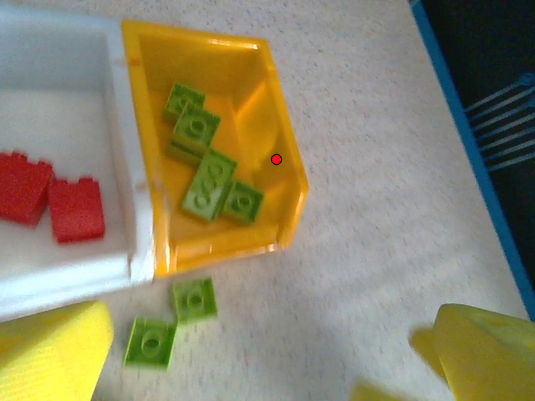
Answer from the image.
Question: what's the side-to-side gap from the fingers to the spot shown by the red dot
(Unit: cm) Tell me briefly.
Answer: Roughly 0.3 cm right.

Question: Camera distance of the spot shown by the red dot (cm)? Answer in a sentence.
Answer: It's roughly 28.1 cm from the lens.

